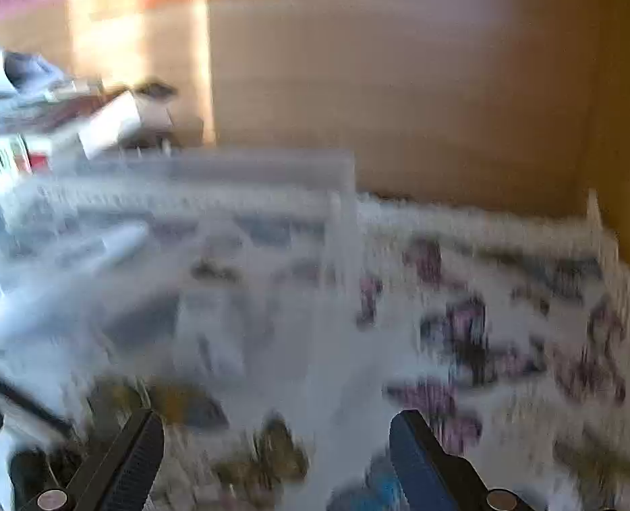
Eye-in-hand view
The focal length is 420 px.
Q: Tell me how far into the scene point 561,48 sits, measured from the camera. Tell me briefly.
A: From where the picture was taken, point 561,48 is about 30.8 centimetres away.
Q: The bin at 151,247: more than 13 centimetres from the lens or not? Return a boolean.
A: true
